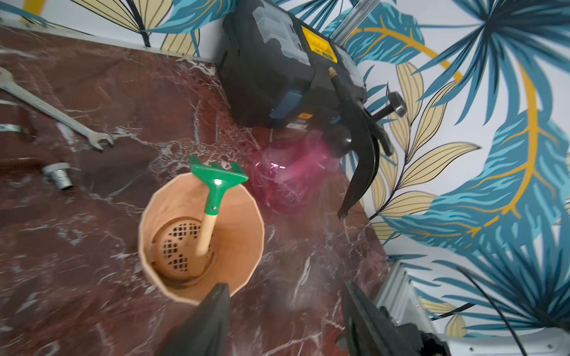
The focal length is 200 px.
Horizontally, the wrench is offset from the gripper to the left.
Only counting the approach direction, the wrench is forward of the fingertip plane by 9 inches.
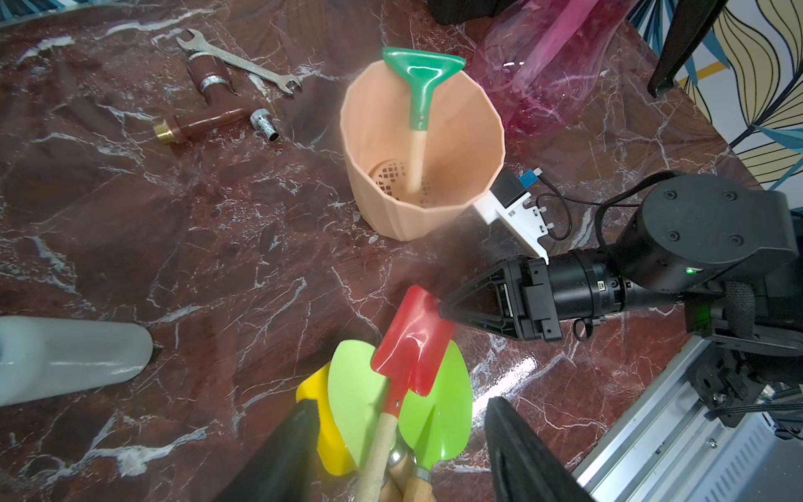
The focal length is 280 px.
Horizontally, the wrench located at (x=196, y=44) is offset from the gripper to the left.
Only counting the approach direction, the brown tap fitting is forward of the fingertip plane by 11 inches.
